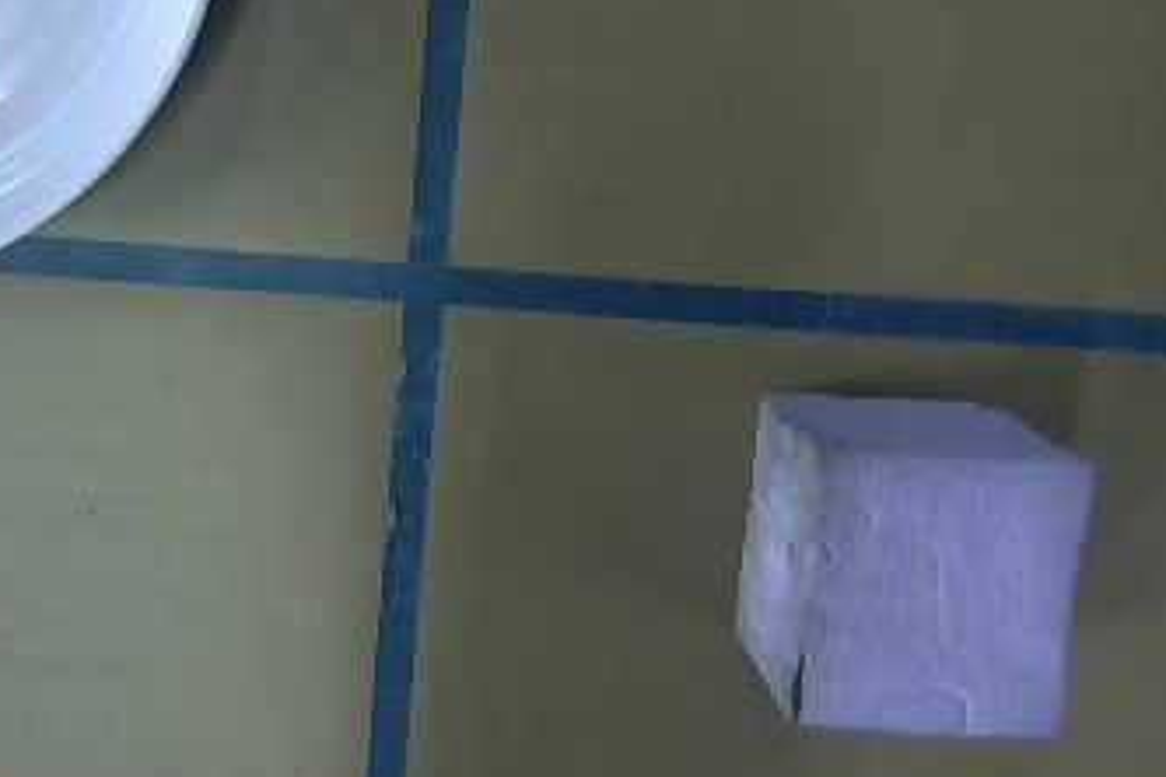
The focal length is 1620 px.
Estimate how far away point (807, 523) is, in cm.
35.1
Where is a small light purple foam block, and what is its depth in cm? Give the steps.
Location: (915, 526)
Edge pixels: (743, 551), (1074, 581)
Apparent size = √((1074 - 743)² + (581 - 551)²) = 332 px
True size ≈ 7.6 cm
Depth = focal length × true size / apparent size = 1620 × 7.6 / 332 = 37.1 cm
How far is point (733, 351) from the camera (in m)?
0.397
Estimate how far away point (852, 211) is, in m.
0.392
